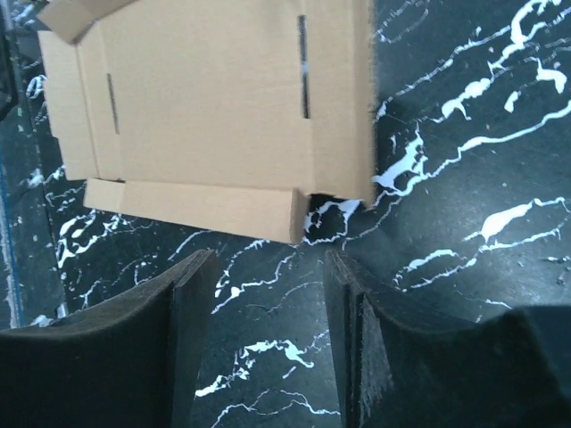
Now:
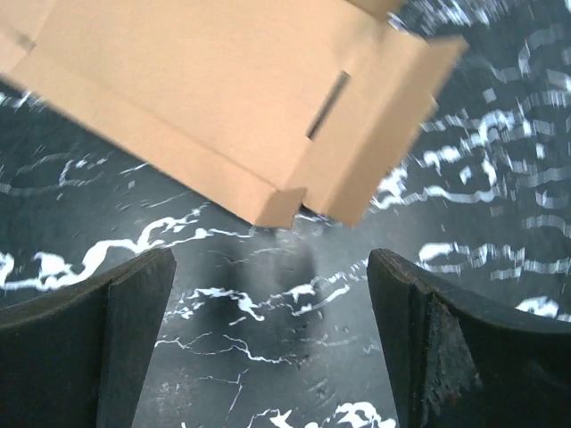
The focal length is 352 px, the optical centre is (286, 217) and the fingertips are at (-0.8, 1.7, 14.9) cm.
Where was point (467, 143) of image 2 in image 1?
[499, 62]
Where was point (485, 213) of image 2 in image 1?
[566, 133]
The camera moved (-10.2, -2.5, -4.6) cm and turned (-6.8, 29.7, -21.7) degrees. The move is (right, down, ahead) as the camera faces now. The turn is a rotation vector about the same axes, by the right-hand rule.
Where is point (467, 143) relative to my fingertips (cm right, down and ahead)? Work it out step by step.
Same point in image 1: (499, 62)
Lens distortion: small
With the camera's turn undone = (499, 62) rotated by (6.8, -29.7, 21.7) degrees = (344, 91)
Disparity in x = 344 - 467 = -123 px
Pixels from centre = 344 - 286 = 58 px
Depth = (focal length · move right - pixels from centre · move ahead) / disparity = (352 · (-10.2) - 58 · (-4.6)) / (-123) = (-3590.4 - (-266.8)) / (-123) = -3323.6 / (-123) = 27.0 cm
Right of the camera ≈ 14.1 cm
Down from the camera ≈ -5.7 cm
From the fingertips = (right, down, depth) - fingertips = (14.1, -5.7, 27.0) - (-0.8, 1.7, 14.9) = (14.9, -7.4, 12.1) cm
Between the fingers? no
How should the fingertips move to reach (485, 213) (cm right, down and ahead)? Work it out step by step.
Same point in image 1: (566, 133)
Lens distortion: small
With the camera's turn undone = (566, 133) rotated by (6.8, -29.7, 21.7) degrees = (361, 170)
Disparity in x = 361 - 485 = -124 px
Pixels from centre = 361 - 286 = 75 px
Depth = (focal length · move right - pixels from centre · move ahead) / disparity = (352 · (-10.2) - 75 · (-4.6)) / (-124) = (-3590.4 - (-345)) / (-124) = -3245.4 / (-124) = 26.2 cm
Right of the camera ≈ 15.1 cm
Down from the camera ≈ -0.3 cm
From the fingertips = (right, down, depth) - fingertips = (15.1, -0.3, 26.2) - (-0.8, 1.7, 14.9) = (15.9, -2.0, 11.3) cm
Between the fingers? no
